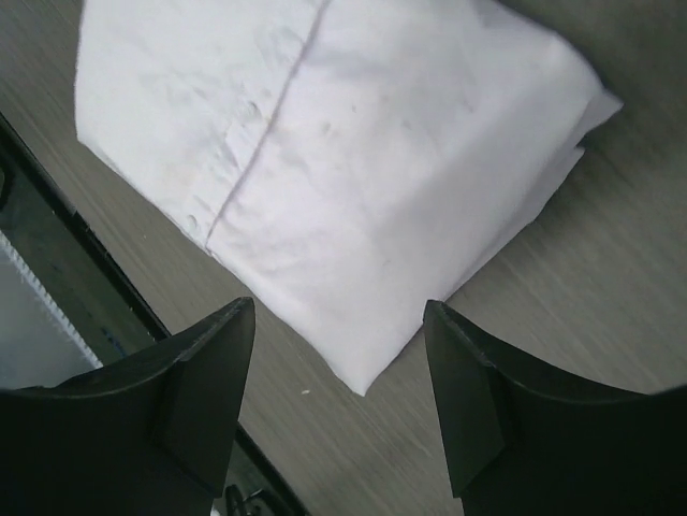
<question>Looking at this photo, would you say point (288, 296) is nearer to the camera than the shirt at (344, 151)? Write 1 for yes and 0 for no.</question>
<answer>0</answer>
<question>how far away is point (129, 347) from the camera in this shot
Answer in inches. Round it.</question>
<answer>17 in.</answer>
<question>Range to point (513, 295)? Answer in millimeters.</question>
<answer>233 mm.</answer>
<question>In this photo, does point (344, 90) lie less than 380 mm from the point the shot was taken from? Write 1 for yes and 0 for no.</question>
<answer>1</answer>
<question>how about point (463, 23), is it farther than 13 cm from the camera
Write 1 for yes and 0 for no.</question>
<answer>1</answer>
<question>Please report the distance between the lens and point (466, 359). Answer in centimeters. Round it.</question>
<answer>10 cm.</answer>
